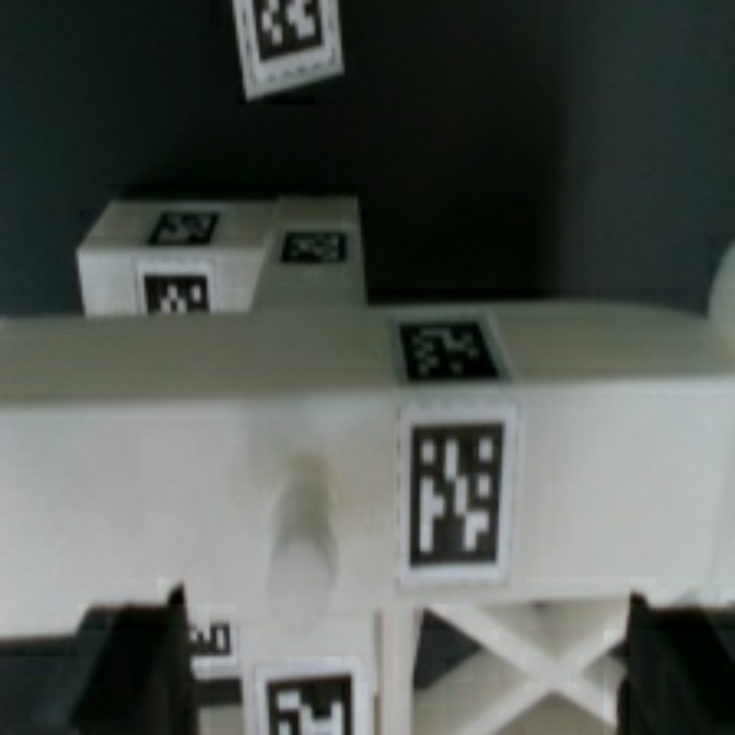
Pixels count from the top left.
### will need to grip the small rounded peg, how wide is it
0.01 metres

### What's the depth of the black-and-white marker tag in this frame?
0.11 metres

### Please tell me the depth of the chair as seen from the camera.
0.10 metres

